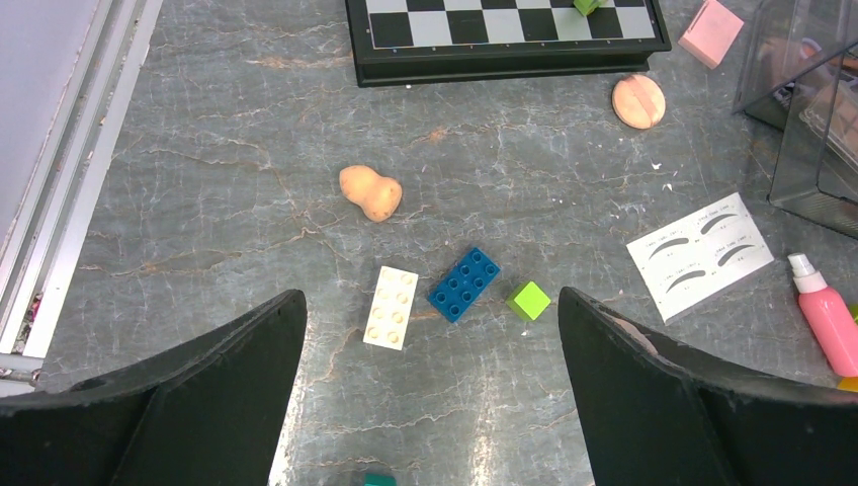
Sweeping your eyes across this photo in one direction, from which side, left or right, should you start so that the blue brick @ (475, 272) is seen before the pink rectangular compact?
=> left
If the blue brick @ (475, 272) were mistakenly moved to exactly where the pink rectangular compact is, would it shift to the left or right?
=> right
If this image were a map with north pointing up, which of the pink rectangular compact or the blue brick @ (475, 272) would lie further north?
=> the pink rectangular compact
